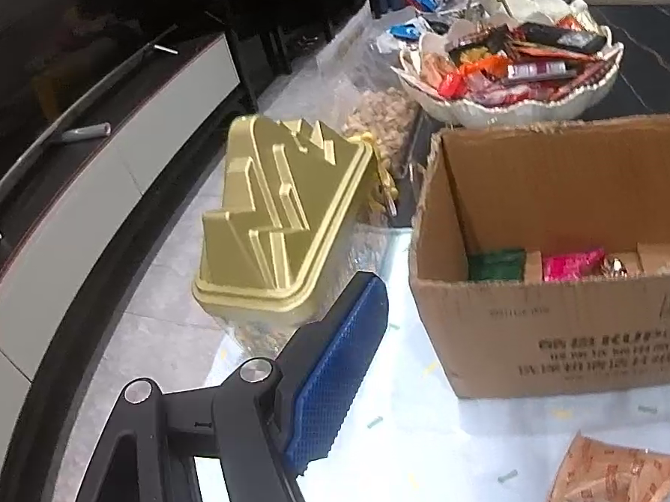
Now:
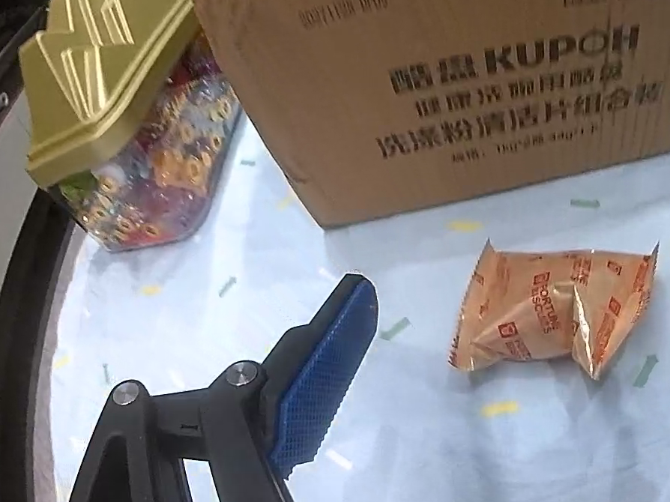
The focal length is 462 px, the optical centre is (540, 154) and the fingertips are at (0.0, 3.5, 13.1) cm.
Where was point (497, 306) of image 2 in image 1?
[581, 477]
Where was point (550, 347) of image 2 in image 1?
out of view
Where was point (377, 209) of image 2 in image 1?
[502, 393]
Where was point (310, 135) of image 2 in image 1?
[473, 359]
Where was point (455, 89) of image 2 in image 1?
[578, 350]
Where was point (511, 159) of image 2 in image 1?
[603, 380]
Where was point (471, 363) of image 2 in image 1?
out of view
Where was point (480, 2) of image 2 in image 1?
[607, 316]
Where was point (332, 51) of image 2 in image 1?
[505, 327]
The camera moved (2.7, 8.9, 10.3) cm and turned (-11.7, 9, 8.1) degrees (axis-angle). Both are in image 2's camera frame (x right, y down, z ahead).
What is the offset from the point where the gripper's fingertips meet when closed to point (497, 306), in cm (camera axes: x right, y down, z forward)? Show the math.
Same point in image 1: (581, 477)
Lens distortion: too large to triangulate
Depth ≈ 17.4 cm
Right of the camera ≈ -1.7 cm
Down from the camera ≈ 5.9 cm
Offset = (right, down, depth) - fingertips = (-1.7, 5.9, 17.4) - (0.0, 3.5, 13.1) = (-1.7, 2.4, 4.3) cm
Between the fingers? no
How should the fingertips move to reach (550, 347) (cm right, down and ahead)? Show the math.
Same point in image 1: out of view, so can't triangulate
Depth ≈ 16.4 cm
Right of the camera ≈ 0.4 cm
Down from the camera ≈ 7.3 cm
Offset = (right, down, depth) - fingertips = (0.4, 7.3, 16.4) - (0.0, 3.5, 13.1) = (0.4, 3.8, 3.3) cm
Between the fingers? no
